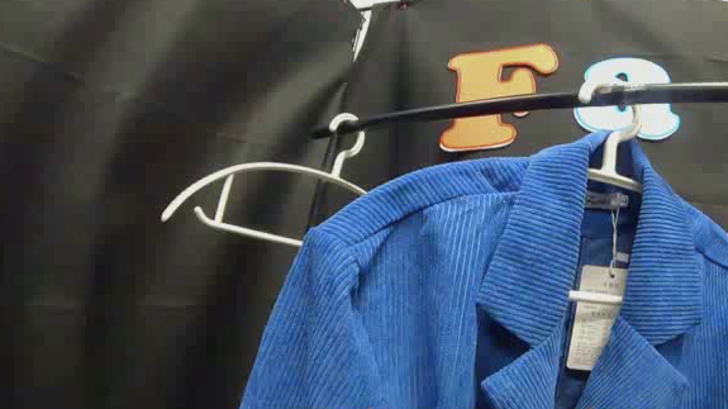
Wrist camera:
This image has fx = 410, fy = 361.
Not the pixel distance, the real one: how far is pixel (517, 315) from the blue corduroy jacket at (466, 352)?
A. 0.039 meters
B. 0.023 meters
C. 0.106 meters
D. 0.064 meters
A
How far does pixel (282, 270) sit from the paper tag at (594, 322)?
A. 1.577 meters
B. 0.824 meters
B
Pixel (619, 182) from pixel (204, 66), distance?
A. 1.365 meters
B. 0.438 meters
C. 0.774 meters
C
Find the depth of the paper tag at (594, 322).
A. 0.155 meters
B. 0.255 meters
B
delta depth pixel (251, 247) vs the blue corduroy jacket at (466, 352)?
A. 0.349 meters
B. 0.683 meters
C. 0.179 meters
D. 1.337 meters
B
Which is nearer in depth, pixel (282, 270) or pixel (517, 315)?
A. pixel (517, 315)
B. pixel (282, 270)
A
Which sits in front relative to the camera, pixel (498, 339) or pixel (204, 66)?
A. pixel (498, 339)
B. pixel (204, 66)
A
distance camera pixel (671, 93)
A. 0.347 meters
B. 0.160 meters
C. 0.109 meters
D. 0.236 meters
D
